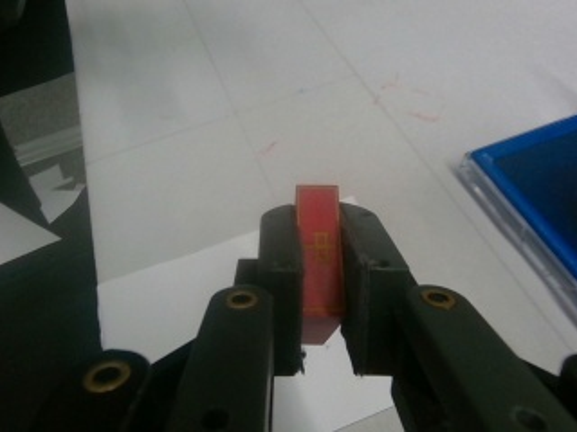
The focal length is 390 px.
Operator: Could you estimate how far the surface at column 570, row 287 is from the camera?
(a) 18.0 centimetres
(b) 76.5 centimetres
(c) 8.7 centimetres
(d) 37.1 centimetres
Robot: a
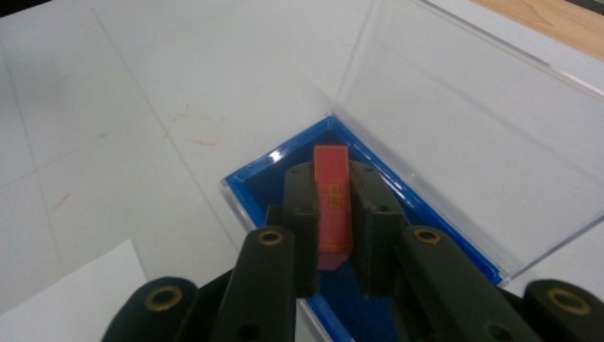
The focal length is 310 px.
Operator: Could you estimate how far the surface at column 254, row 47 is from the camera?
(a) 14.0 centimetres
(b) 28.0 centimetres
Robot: b
